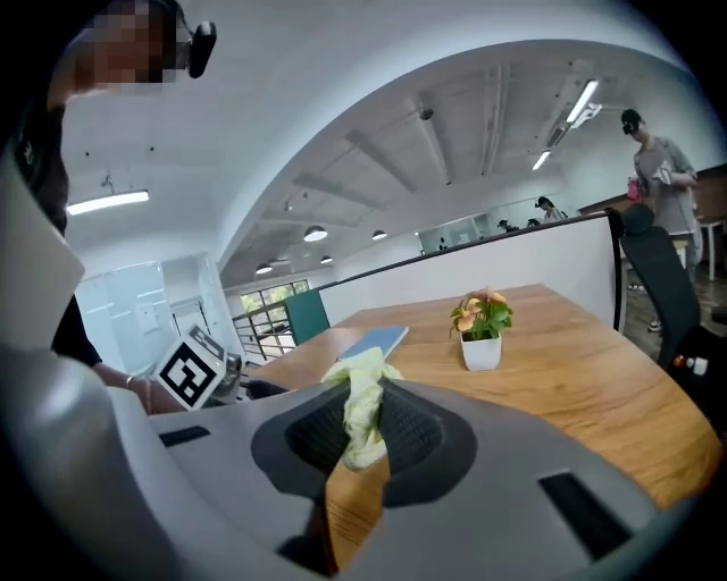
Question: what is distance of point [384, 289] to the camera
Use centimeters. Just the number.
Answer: 101.0

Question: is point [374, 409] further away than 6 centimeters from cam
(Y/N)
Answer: Y

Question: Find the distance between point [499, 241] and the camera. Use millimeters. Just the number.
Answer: 639

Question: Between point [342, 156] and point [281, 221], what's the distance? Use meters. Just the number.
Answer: 2.278

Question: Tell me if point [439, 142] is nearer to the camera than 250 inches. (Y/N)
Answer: Y

